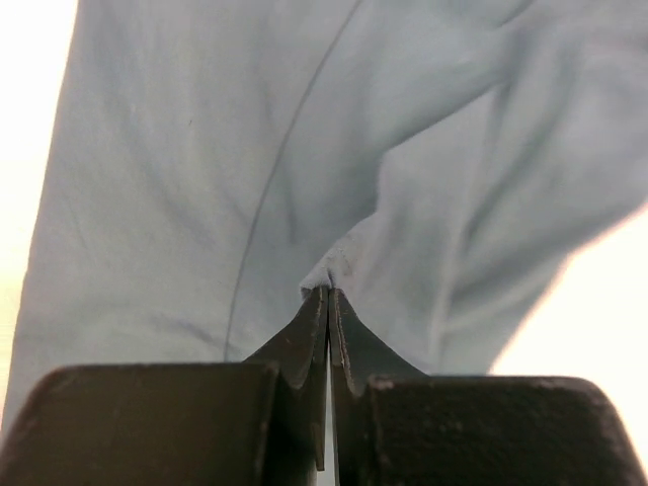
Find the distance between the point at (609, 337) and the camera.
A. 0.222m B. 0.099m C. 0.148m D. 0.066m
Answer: A
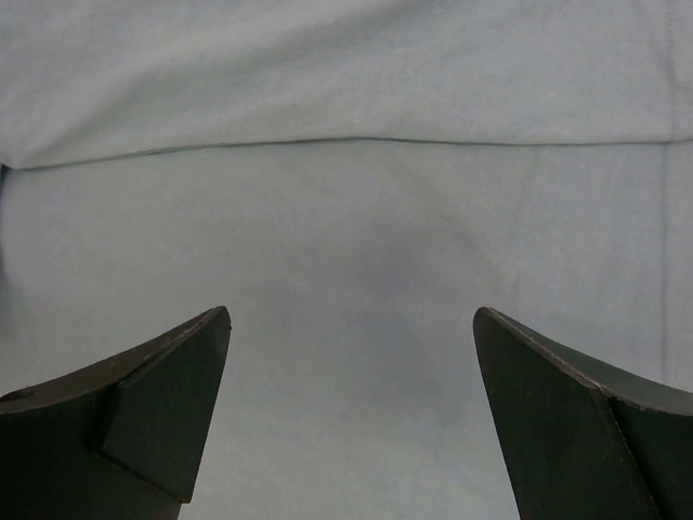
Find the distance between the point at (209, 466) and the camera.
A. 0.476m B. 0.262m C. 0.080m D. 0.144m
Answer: B
